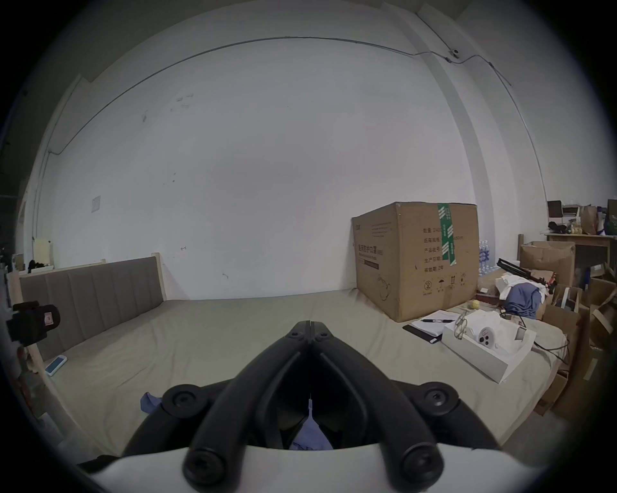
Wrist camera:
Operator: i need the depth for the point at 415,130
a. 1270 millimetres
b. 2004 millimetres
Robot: a
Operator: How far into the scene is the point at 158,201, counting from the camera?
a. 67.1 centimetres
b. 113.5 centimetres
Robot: b
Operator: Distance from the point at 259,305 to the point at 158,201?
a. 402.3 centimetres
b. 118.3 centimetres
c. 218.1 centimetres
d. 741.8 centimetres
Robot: b
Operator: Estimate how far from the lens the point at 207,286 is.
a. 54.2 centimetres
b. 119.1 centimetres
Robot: b
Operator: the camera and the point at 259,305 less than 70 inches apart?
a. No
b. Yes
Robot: b
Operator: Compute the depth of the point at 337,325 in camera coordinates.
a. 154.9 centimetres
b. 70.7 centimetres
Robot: b
